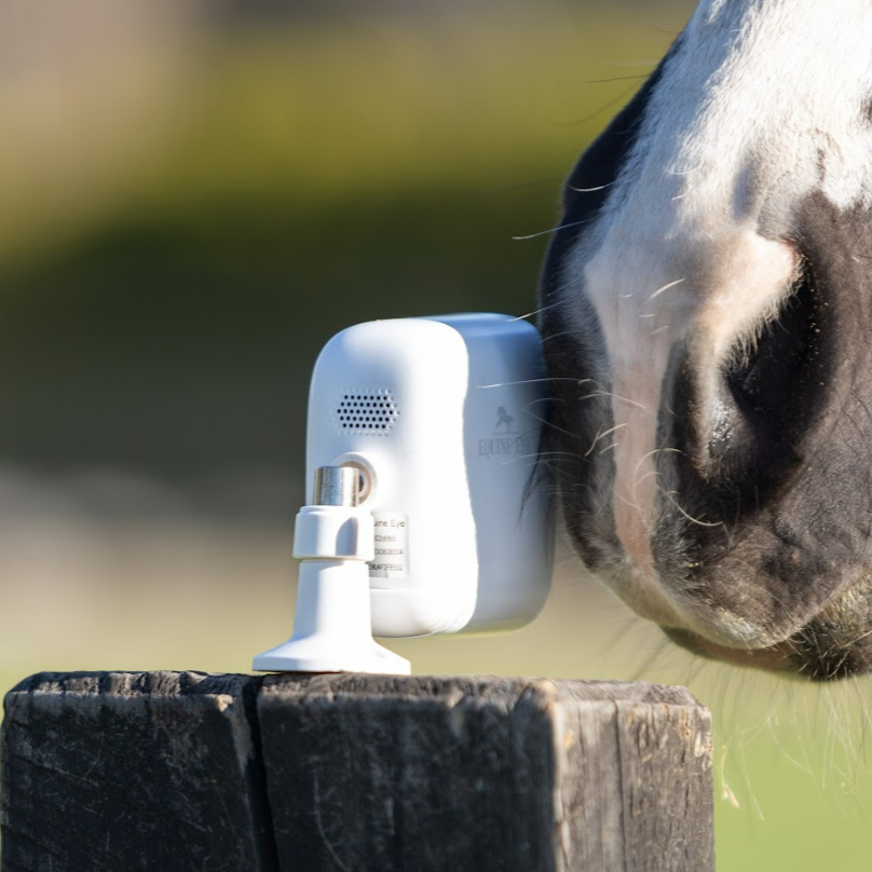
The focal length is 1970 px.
Between the speaker grille at pixel [367, 411] and the white camera device at pixel [419, 489], what's the distance in inches? Number only. Answer: 1.2
Find the depth of the speaker grille at pixel [367, 411]. (Unit: inches) Number only. Answer: 24.3
Determine whether the white product label at pixel [391, 546] or the white camera device at pixel [419, 489] is larger by longest dimension. Answer: white camera device
longest dimension the speaker grille at pixel [367, 411]
(Unit: inches) Number only. Answer: 0.8
